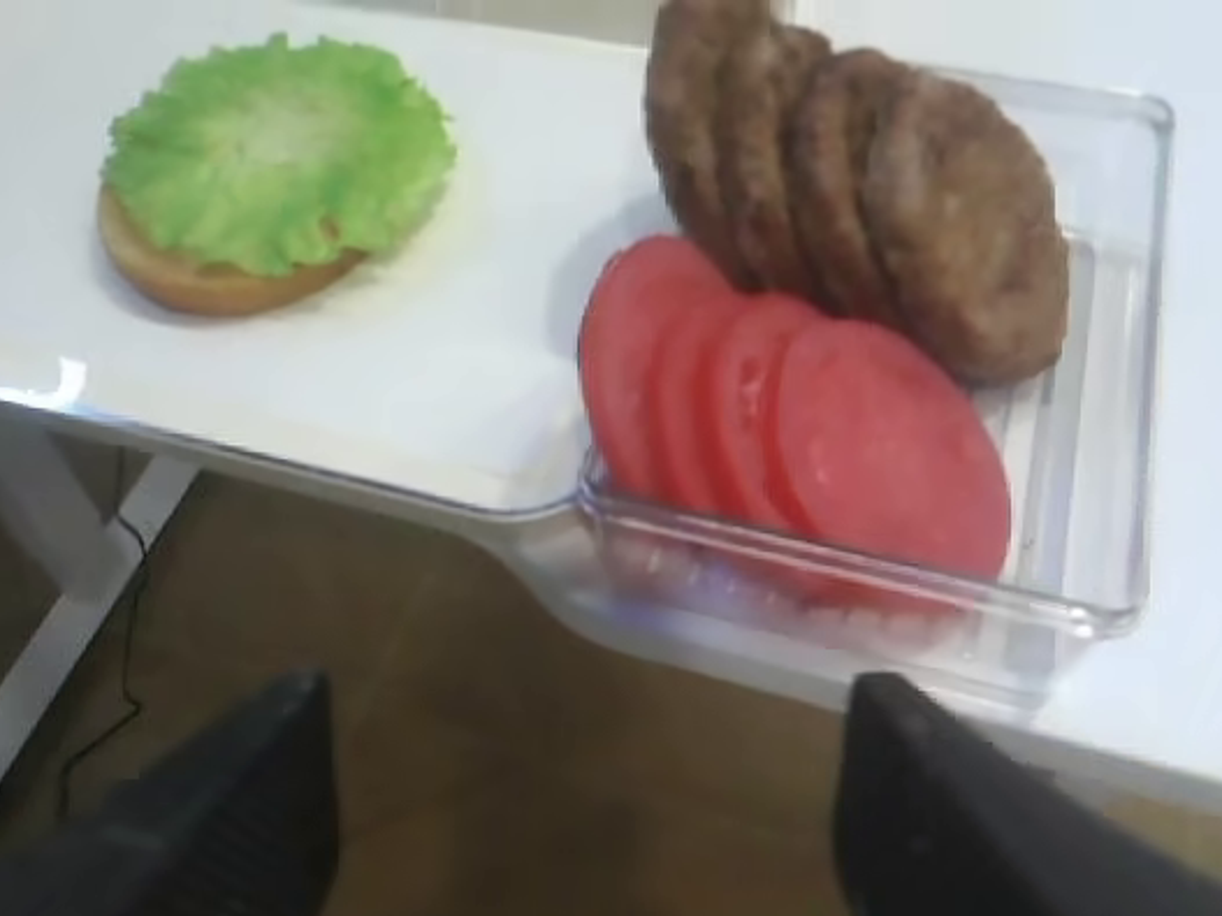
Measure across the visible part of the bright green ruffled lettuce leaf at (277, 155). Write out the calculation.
Actual size ≈ 11.9 cm
Edge pixels: (102, 185), (449, 126)
Size in the image = √((449 - 102)² + (185 - 126)²) = 352 px
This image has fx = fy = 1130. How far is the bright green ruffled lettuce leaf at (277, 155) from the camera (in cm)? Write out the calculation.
Depth = focal length · actual size / size in the image = 1130 · 11.9 / 352 = 38.2 cm
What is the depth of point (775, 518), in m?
0.276
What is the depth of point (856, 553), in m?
0.267
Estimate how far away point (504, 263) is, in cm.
38.8
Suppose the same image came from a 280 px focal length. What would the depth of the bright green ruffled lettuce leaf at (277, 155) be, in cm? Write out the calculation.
Depth = focal length · actual size / size in the image = 280 · 11.9 / 352 = 9.5 cm
